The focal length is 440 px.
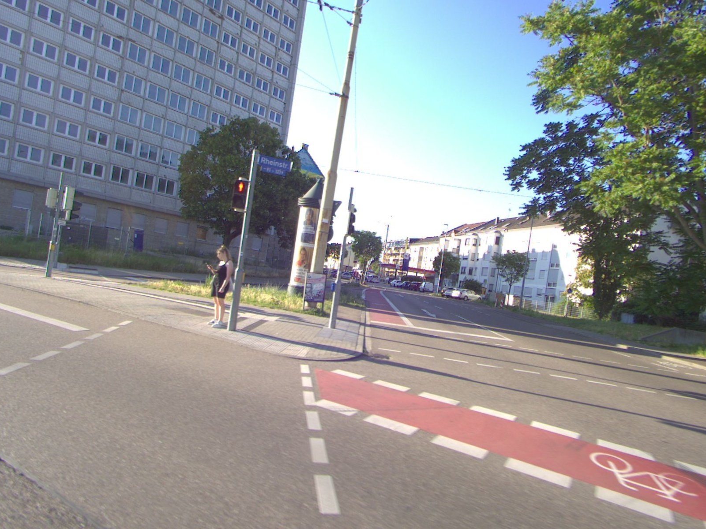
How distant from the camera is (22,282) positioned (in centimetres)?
1189

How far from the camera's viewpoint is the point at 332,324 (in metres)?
11.0

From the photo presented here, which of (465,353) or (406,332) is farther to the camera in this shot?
(406,332)

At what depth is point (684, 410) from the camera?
6.93 m

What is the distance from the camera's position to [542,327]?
2268 cm

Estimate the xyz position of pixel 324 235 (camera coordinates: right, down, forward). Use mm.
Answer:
(-911, -884, 13772)

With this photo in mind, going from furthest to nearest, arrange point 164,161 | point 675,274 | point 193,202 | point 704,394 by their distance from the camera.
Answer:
1. point 164,161
2. point 193,202
3. point 675,274
4. point 704,394

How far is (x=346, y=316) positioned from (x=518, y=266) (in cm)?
3491

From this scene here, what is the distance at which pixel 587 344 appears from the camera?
16239 millimetres

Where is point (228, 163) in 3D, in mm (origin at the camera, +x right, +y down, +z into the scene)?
(-8183, -6383, 28858)

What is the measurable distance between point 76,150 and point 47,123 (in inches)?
107

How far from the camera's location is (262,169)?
8.79 m

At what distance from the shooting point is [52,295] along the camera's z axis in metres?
10.2

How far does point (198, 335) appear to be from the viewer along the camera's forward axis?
25.7ft

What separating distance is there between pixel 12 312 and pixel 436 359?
7883 millimetres

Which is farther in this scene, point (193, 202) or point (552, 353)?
point (193, 202)

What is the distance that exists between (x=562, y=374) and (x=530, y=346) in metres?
4.34

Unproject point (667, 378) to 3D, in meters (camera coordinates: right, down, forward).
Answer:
(7.40, 2.59, 10.22)

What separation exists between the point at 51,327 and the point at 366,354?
5264mm

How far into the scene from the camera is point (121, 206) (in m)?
40.2

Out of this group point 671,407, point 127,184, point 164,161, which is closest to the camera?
point 671,407

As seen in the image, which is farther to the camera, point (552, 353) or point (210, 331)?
point (552, 353)

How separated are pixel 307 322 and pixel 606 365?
25.7ft
